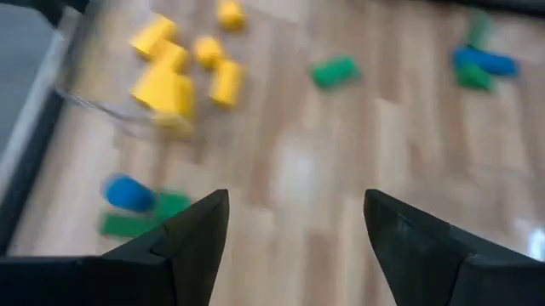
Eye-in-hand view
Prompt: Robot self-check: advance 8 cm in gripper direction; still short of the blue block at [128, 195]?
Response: Yes.

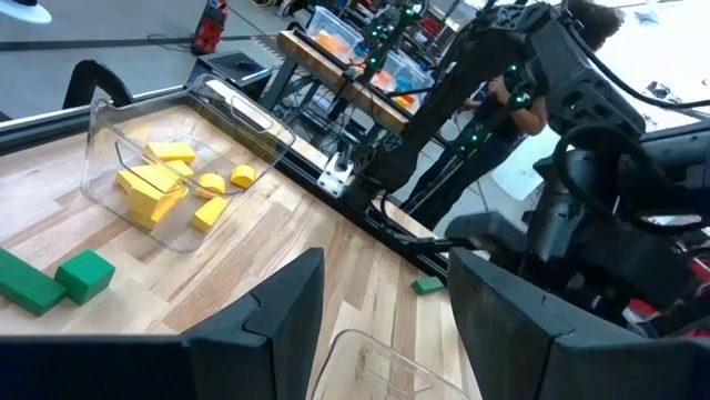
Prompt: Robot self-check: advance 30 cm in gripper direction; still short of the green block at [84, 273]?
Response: No.

